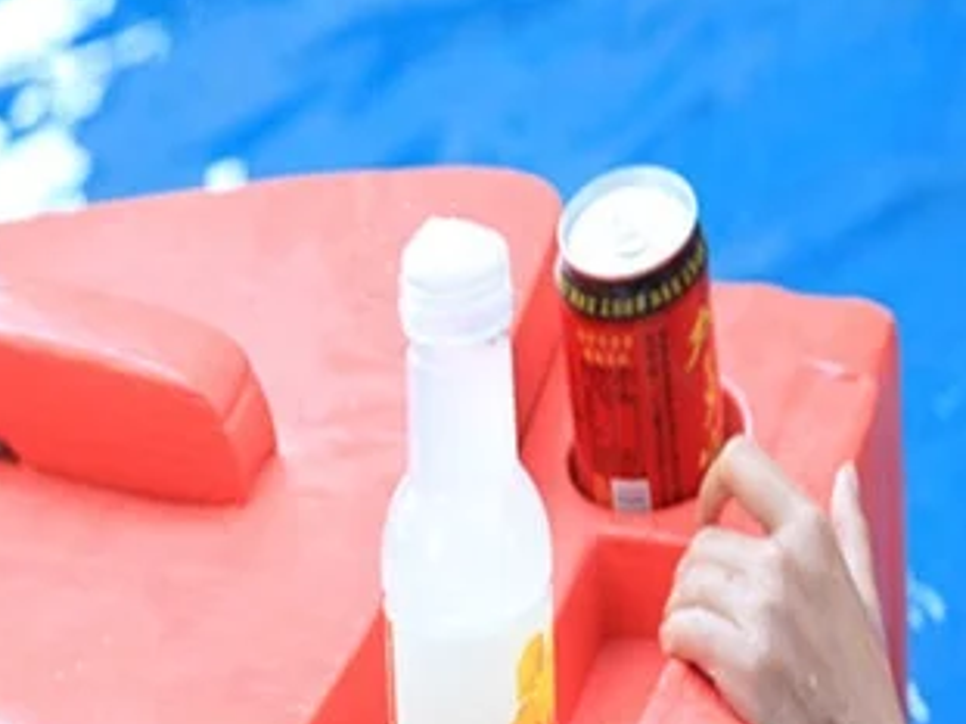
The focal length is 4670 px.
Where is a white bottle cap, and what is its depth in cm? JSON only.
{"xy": [455, 281], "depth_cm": 140.6}
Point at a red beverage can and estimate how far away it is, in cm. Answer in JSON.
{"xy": [641, 340], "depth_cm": 161.3}
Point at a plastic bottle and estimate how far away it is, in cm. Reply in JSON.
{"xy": [470, 598], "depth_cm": 147.2}
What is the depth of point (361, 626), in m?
1.588
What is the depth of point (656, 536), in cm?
165.4
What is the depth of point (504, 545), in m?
1.471
